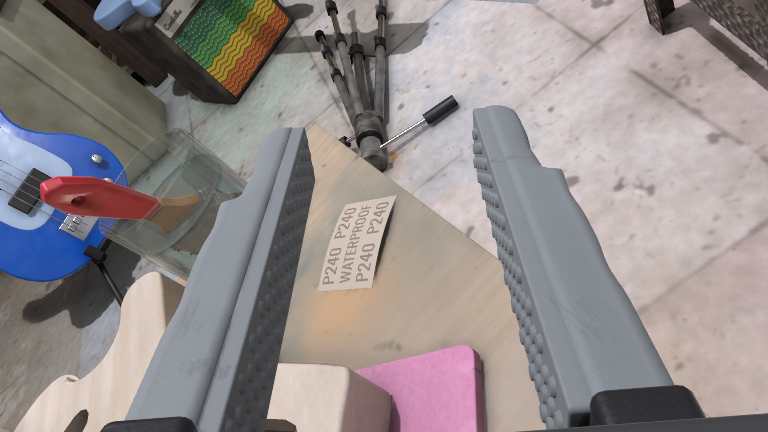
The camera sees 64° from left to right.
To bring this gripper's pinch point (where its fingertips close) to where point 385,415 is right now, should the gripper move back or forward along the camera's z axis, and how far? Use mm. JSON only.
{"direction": "forward", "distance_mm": 158}

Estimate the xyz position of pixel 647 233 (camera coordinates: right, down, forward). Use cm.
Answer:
(30.7, 2.0, 71.0)

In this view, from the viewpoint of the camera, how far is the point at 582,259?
10.1 cm

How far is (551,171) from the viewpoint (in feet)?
0.414

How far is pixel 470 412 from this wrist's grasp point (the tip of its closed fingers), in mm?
185

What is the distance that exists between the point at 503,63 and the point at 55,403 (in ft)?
2.705

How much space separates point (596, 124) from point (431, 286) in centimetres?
56.3

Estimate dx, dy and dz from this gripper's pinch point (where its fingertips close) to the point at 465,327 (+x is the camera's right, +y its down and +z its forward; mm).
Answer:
(44, 82, 178)

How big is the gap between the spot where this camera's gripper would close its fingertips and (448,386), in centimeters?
19.0

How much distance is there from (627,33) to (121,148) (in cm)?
130.3

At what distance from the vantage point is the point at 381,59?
1237 mm

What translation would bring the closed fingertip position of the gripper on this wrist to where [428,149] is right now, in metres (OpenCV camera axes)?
(0.073, -0.093, 0.863)

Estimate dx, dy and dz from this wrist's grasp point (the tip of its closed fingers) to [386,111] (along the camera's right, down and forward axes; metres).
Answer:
(0.003, -0.180, 0.999)

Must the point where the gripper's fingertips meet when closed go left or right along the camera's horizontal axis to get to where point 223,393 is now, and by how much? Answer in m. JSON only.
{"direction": "left", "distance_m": 0.025}

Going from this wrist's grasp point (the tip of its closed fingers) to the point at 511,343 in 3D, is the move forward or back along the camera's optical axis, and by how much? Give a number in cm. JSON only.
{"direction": "forward", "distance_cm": 15.5}

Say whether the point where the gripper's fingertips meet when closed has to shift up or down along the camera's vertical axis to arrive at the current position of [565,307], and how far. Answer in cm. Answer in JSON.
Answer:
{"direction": "down", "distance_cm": 3.3}

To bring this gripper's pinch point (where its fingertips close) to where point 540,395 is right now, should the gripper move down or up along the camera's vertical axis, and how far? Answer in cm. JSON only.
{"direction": "down", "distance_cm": 4.7}

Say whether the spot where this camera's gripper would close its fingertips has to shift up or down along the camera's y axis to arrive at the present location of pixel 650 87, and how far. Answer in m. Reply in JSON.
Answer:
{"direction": "up", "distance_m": 0.154}

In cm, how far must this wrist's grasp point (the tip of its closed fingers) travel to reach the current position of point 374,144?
90.6

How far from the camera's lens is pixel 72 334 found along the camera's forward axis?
144.2cm
